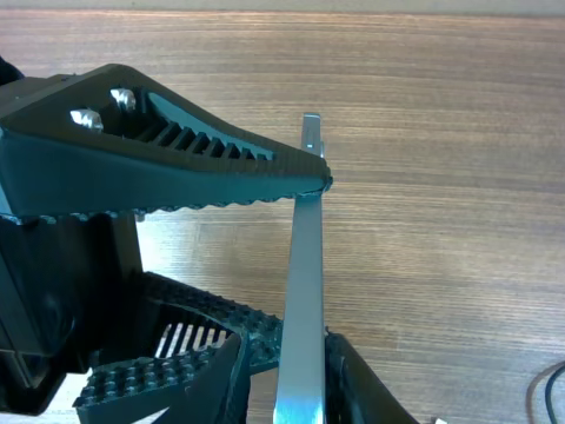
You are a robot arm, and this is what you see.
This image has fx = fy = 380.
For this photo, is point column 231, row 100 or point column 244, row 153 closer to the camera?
point column 244, row 153
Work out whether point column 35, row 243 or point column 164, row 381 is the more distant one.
point column 164, row 381
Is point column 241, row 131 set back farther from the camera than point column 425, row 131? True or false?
false
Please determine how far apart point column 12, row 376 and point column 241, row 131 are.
roughly 0.108 m
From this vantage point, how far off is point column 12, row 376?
roughly 0.124 m
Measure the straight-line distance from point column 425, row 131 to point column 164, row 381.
roughly 0.368 m
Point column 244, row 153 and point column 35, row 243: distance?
roughly 0.062 m
